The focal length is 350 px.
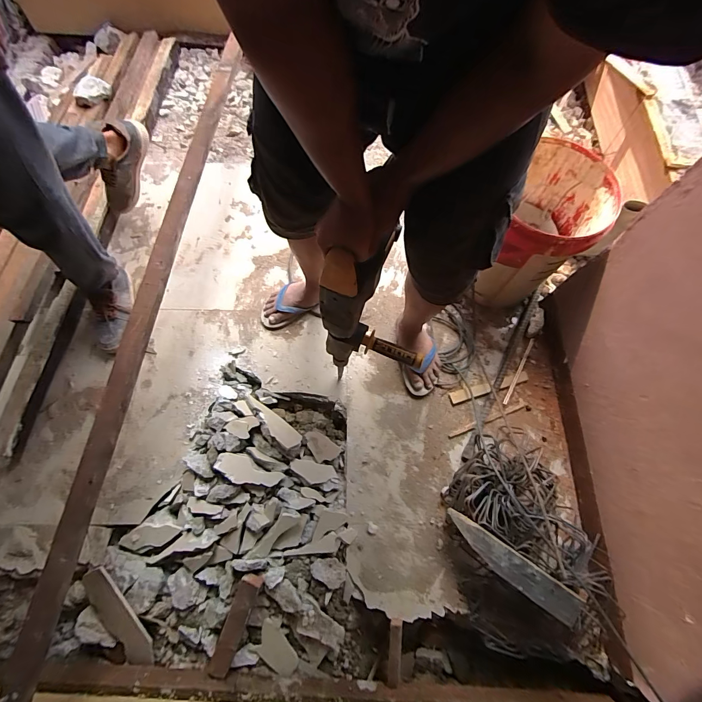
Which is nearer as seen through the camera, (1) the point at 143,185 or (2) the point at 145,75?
(1) the point at 143,185

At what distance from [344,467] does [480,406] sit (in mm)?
425

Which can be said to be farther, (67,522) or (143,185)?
(143,185)

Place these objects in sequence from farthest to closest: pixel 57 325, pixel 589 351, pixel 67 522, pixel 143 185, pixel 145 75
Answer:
1. pixel 145 75
2. pixel 143 185
3. pixel 57 325
4. pixel 589 351
5. pixel 67 522

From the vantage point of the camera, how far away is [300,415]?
1.031 metres

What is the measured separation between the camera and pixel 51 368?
3.231 feet

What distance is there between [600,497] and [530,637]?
37.4cm

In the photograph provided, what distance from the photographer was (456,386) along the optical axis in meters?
1.031

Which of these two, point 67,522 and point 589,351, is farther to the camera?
point 589,351

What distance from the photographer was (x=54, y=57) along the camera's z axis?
1.640 metres

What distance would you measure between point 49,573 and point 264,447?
0.462 m

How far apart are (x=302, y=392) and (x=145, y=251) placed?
74.8 cm

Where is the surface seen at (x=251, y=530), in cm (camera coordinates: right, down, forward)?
(-25.0, 45.3, 88.1)

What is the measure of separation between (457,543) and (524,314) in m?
0.696

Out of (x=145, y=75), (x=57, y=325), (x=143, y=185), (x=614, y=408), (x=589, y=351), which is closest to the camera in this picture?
(x=614, y=408)

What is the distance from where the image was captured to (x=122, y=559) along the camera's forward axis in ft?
2.844

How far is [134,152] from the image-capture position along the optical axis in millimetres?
1067

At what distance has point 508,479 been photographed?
88.9 cm

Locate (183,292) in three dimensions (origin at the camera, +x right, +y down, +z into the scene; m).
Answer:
(-0.542, -0.189, 1.130)

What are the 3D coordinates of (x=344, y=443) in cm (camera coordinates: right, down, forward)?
(-1.9, 26.4, 100.1)

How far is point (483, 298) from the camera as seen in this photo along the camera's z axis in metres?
1.081

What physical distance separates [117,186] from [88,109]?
2.062 ft

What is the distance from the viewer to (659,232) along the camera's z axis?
2.349 ft
